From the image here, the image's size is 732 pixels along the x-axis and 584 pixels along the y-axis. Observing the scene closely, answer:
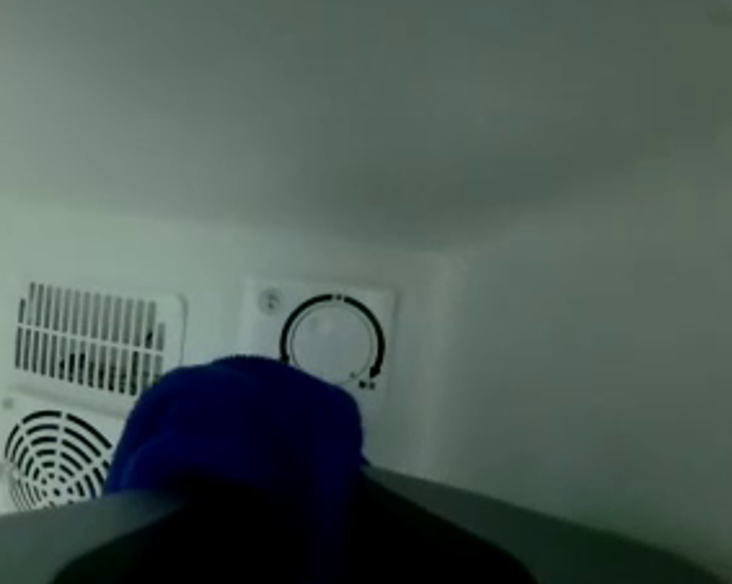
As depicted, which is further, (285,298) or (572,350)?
(285,298)

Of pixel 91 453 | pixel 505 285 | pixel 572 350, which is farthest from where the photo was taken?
pixel 91 453

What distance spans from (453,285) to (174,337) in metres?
0.126

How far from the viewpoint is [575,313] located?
0.304 ft

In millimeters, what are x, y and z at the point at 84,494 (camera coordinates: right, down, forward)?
(-132, 101, 148)

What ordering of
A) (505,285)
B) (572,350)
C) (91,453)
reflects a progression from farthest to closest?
(91,453) > (505,285) > (572,350)

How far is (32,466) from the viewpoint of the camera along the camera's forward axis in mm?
146

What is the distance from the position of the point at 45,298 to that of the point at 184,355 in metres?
0.082

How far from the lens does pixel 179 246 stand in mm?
163

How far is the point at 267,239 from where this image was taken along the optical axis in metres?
0.165

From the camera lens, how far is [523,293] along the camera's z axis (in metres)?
0.114

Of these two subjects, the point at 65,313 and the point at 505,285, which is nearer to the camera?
the point at 505,285

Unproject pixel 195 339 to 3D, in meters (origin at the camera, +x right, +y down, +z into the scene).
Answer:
(-0.076, 0.022, 0.165)

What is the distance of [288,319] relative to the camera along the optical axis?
167mm

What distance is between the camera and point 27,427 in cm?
14.8

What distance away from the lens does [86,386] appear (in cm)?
15.9

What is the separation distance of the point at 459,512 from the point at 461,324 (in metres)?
0.088

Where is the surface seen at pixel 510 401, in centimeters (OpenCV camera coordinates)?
(4.4, 3.3, 11.5)

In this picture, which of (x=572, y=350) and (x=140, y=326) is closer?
(x=572, y=350)

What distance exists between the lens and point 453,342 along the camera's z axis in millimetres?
162

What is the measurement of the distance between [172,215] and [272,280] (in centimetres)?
5.4

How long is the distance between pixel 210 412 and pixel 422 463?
0.372ft

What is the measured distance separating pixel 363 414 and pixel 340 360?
27 millimetres
